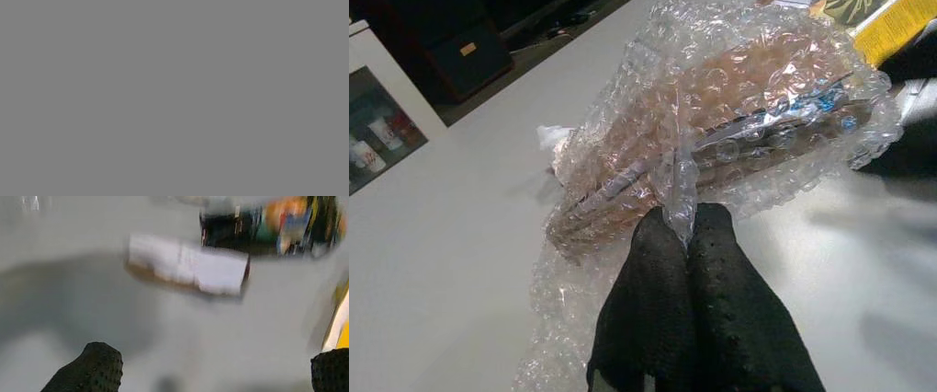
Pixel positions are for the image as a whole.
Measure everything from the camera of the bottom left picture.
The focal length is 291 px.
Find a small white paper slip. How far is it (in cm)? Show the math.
Position in the image: (187, 266)
Edge pixels: (126, 252), (245, 277)
Apparent size = sqrt((245 - 126)^2 + (277 - 252)^2) = 122 px
True size: about 8.9 cm
Distance = focal length * true size / apparent size = 291 * 8.9 / 122 = 21.2 cm
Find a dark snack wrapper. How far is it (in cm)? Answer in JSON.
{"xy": [275, 227], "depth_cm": 20.7}
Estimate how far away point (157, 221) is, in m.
0.258
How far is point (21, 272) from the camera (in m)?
0.209
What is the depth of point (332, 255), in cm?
24.2
